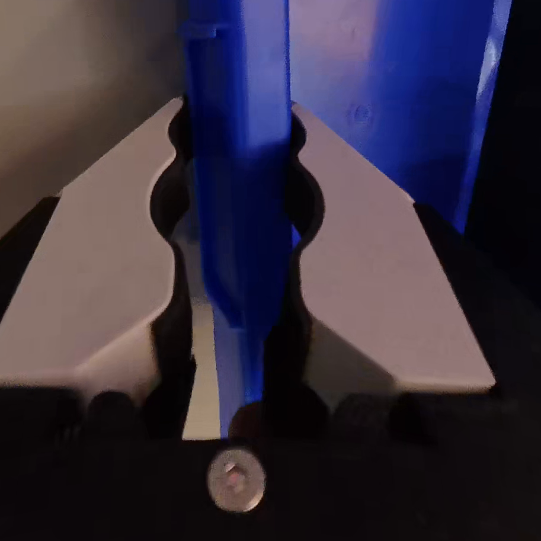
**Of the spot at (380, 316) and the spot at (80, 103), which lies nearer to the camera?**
the spot at (380, 316)

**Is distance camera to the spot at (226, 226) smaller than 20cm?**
yes

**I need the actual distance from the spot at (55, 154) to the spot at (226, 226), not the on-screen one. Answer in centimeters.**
roughly 5.8cm

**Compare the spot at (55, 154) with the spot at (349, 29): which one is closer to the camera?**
the spot at (55, 154)

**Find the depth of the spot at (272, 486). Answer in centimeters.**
roughly 5.7cm

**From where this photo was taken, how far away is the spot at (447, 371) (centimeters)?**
roughly 7.2cm

